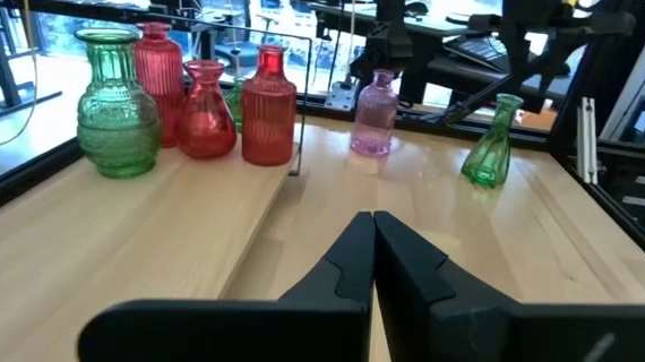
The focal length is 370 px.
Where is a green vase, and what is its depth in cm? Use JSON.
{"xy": [118, 129], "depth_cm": 33.2}
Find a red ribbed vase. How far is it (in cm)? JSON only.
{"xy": [157, 51], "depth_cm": 38.7}
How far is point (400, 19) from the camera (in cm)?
61.9
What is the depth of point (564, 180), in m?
0.583
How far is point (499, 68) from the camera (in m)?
0.920
